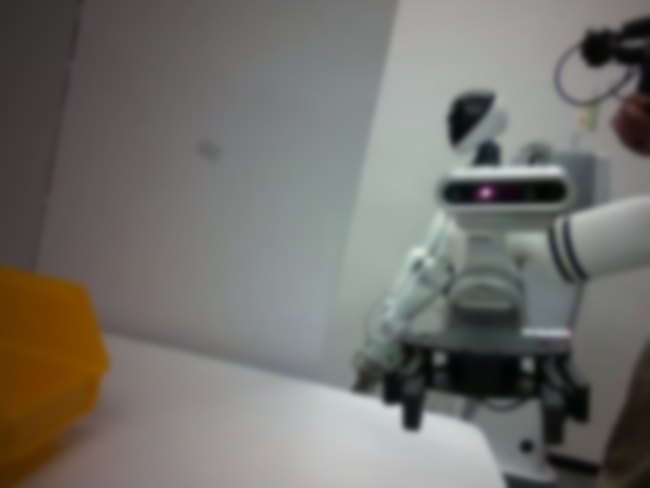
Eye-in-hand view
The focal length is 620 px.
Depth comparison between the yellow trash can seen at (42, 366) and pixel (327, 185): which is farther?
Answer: pixel (327, 185)
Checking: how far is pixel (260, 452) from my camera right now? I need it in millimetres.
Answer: 551 millimetres
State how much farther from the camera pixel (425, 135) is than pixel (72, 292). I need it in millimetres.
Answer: 2096 millimetres
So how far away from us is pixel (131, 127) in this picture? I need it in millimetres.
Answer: 815 millimetres
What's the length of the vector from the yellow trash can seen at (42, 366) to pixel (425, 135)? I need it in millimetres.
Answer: 2272 millimetres
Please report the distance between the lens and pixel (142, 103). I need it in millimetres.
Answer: 811 millimetres
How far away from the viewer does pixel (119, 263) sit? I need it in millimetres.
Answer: 833 millimetres
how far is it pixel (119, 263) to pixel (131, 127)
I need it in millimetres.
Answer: 181 millimetres
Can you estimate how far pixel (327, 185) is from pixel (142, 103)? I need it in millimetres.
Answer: 263 millimetres
